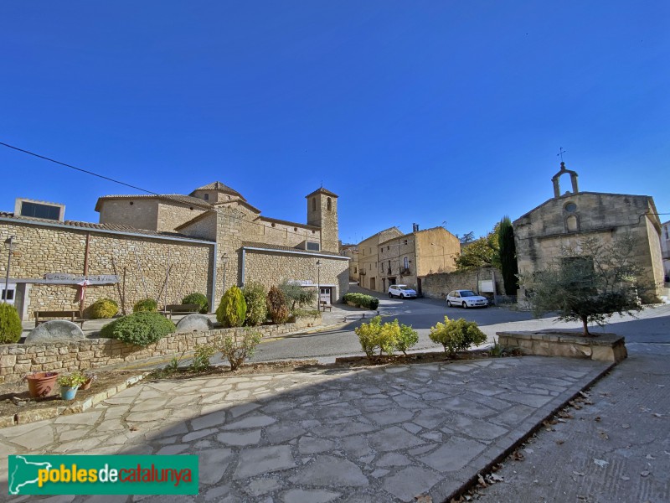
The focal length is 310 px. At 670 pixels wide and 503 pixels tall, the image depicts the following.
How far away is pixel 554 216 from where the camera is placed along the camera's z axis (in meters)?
18.9

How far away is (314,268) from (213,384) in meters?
18.0

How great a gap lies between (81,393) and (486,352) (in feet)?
23.9

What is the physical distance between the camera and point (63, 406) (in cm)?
410

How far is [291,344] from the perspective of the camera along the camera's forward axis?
33.7 ft

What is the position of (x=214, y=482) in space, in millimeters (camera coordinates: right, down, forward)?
(-881, 1692, 2283)

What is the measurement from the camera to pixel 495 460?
2.44 metres

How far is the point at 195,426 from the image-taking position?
333 centimetres

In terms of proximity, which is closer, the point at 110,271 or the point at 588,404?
the point at 588,404

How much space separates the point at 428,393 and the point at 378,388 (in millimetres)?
676

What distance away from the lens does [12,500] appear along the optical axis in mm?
2238

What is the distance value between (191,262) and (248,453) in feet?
51.3

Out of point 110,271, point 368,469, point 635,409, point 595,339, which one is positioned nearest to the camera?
point 368,469

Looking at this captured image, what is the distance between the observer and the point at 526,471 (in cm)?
238

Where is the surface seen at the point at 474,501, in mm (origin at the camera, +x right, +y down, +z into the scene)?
(924, 1656, 2062)

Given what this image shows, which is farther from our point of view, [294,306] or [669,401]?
[294,306]

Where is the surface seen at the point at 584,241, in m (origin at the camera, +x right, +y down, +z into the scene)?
(5.13, -0.20, 6.39)

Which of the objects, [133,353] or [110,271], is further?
[110,271]

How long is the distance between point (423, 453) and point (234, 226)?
686 inches

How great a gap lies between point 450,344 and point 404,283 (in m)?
28.5

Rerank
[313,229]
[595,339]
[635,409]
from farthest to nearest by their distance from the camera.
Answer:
[313,229]
[595,339]
[635,409]

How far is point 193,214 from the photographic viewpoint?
2600 cm

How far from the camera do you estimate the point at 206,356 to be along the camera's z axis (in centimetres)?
604
